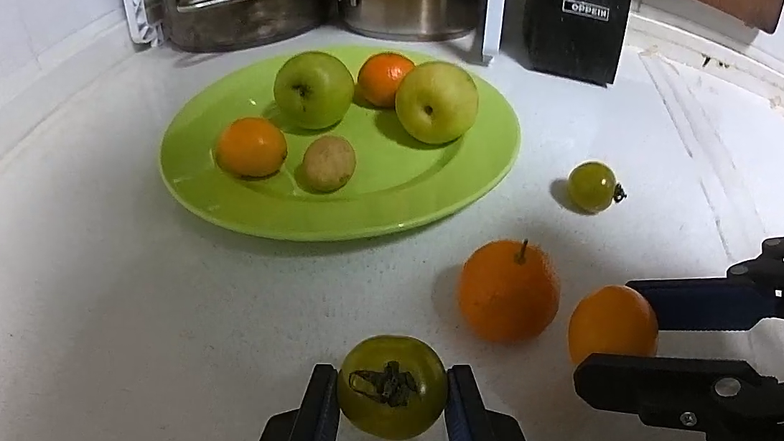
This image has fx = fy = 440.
> the small orange fruit at (x=510, y=287) how wide
Approximately 39 mm.
> Report the point-to-point distance between the lime green plate at (x=406, y=184) and the small orange fruit at (x=510, y=287).
Approximately 98 mm.
> Give the depth of the lime green plate relative to the camera.
Approximately 233 mm.
> From the camera, how far is the small orange fruit at (x=510, y=287)?
Approximately 156 mm.
